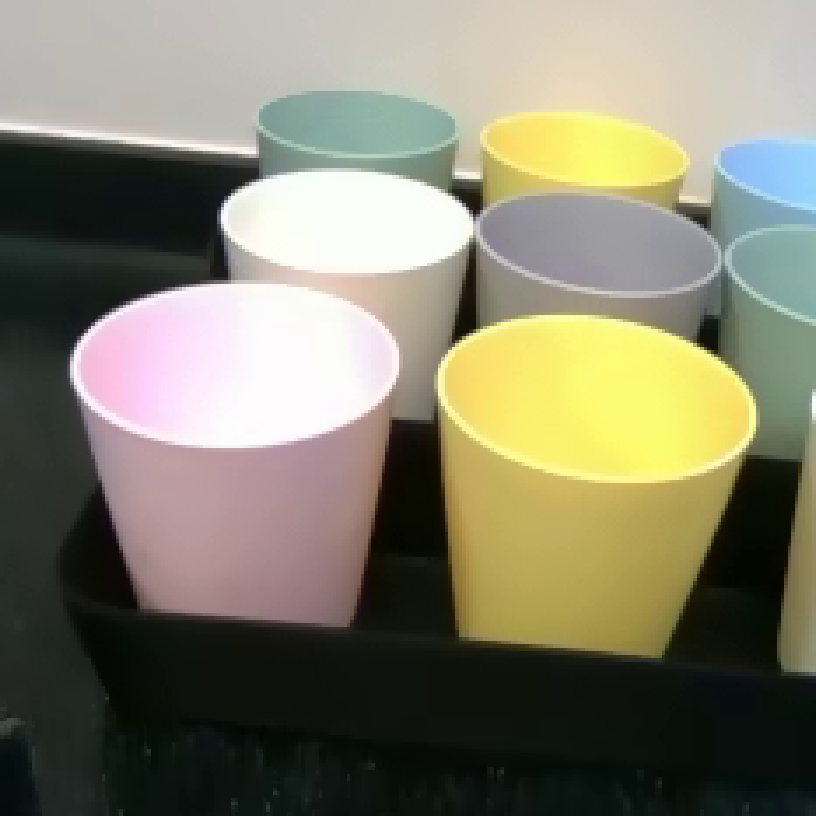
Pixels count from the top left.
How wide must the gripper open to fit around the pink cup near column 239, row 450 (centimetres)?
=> 6 centimetres
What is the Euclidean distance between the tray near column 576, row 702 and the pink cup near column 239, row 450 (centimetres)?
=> 10 centimetres
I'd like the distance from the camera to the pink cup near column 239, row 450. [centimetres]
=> 24 centimetres
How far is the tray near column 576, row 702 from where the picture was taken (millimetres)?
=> 268 millimetres
